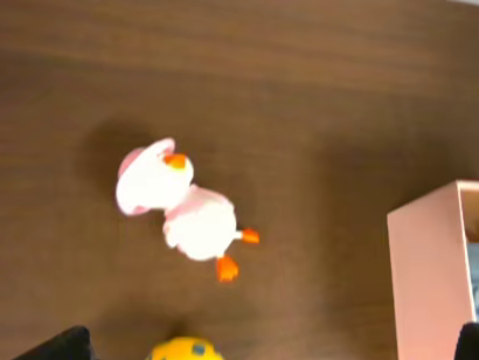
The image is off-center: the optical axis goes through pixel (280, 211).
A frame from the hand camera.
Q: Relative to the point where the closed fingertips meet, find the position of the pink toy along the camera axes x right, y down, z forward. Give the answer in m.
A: [-0.092, -0.064, 0.193]
